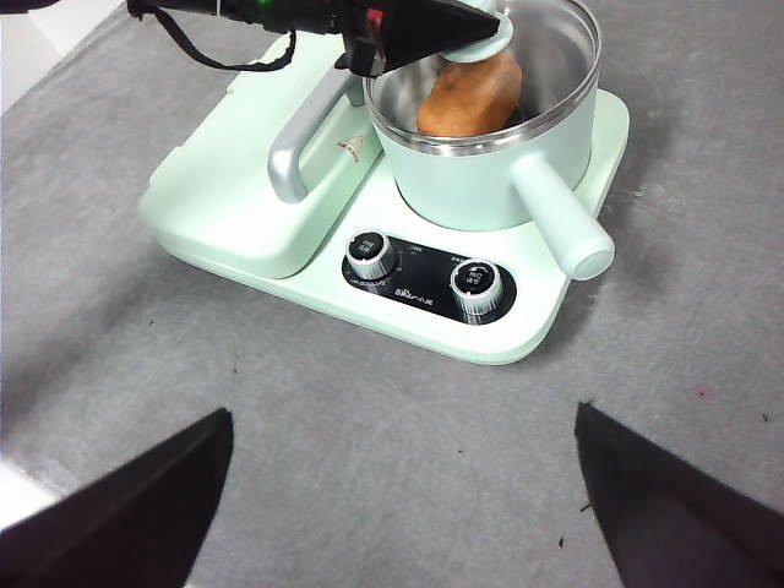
Along the gripper's axis, how far is the potato at (472,97) ahead of the jaws?
(A) 58.3 cm
(B) 29.0 cm
(C) 41.1 cm
=> (B)
quick check: the potato at (472,97) left or right of the tool tip
(A) left
(B) right
=> (B)
